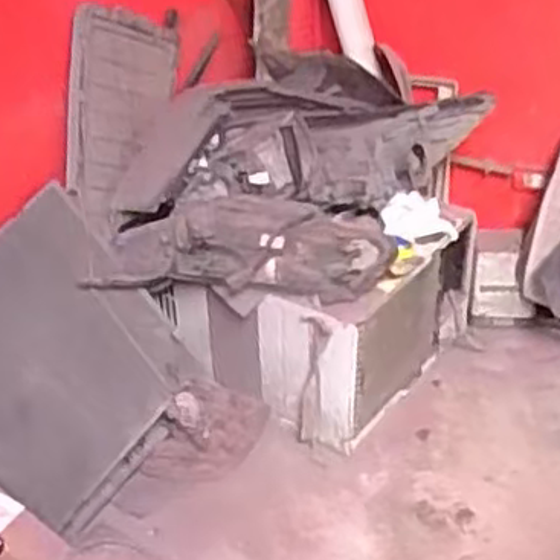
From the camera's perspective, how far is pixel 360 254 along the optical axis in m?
1.798

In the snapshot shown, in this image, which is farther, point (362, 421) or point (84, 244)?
point (362, 421)

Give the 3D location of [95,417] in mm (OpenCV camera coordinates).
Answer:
(-354, 262, 1755)

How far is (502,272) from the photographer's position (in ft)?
7.435

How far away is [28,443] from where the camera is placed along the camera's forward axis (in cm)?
168.3

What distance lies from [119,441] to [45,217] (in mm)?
458

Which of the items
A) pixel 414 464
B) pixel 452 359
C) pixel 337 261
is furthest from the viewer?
pixel 452 359

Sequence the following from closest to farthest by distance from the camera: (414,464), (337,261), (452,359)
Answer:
(337,261)
(414,464)
(452,359)

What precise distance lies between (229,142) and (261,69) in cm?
24.9

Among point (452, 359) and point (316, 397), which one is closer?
point (316, 397)

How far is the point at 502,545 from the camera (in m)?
1.823

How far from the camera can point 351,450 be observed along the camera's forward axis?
200.6cm

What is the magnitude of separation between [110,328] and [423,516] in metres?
0.739

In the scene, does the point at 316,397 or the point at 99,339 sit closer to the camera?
the point at 99,339

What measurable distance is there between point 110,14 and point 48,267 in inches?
19.24

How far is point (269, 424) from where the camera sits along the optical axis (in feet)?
6.787

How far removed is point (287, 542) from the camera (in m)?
1.834

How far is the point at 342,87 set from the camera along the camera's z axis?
2.015m

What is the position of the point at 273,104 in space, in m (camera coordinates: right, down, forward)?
(-0.014, -0.349, 1.920)

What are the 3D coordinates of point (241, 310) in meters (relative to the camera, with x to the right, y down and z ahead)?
(-0.079, 0.063, 1.932)

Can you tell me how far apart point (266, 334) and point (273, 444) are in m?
0.254

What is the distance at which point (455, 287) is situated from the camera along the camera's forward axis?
7.191 feet

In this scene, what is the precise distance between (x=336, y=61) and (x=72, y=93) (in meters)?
0.586
